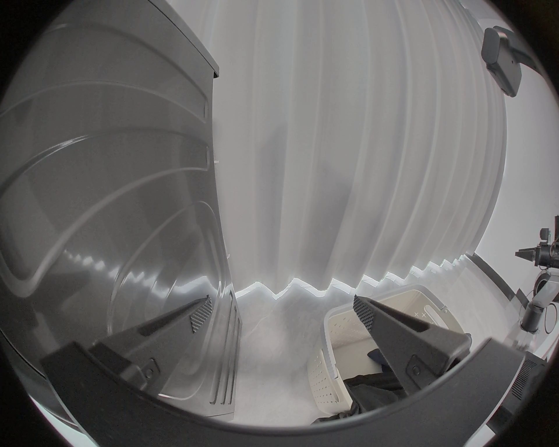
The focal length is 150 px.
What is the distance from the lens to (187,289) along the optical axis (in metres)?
0.18

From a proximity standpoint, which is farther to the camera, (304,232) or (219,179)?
(304,232)

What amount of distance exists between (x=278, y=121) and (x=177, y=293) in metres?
0.46

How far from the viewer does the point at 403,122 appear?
369 millimetres

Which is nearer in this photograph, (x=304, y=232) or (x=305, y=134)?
(x=305, y=134)

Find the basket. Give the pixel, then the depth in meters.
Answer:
[338,326], 0.343 meters

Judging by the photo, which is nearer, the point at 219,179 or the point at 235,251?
the point at 219,179

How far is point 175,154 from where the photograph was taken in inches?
5.81

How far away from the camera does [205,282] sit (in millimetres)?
240

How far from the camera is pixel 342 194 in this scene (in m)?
0.50

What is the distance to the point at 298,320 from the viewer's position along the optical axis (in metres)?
0.60

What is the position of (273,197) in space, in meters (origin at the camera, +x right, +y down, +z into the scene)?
(-0.019, -0.086, 0.498)

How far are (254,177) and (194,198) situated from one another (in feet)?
1.10

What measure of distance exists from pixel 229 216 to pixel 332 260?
0.46 meters

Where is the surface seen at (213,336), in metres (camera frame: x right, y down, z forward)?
(-0.131, 0.226, 0.247)

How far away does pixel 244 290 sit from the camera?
28.30 inches

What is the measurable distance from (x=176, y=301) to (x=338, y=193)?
20.89 inches

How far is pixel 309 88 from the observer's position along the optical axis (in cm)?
36.6
